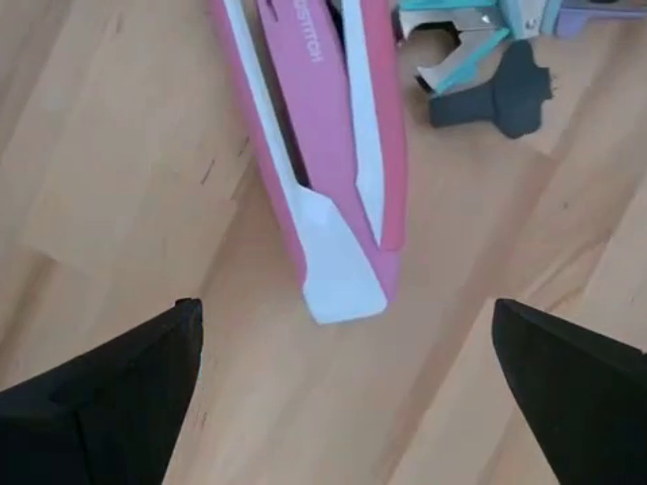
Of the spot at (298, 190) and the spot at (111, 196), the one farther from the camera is the spot at (111, 196).
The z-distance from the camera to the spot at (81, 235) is 212 mm.
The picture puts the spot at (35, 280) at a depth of 212 mm.
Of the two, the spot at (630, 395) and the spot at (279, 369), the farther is the spot at (279, 369).
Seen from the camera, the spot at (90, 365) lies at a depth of 69 mm.
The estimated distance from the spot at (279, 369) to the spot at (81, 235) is 120 mm.
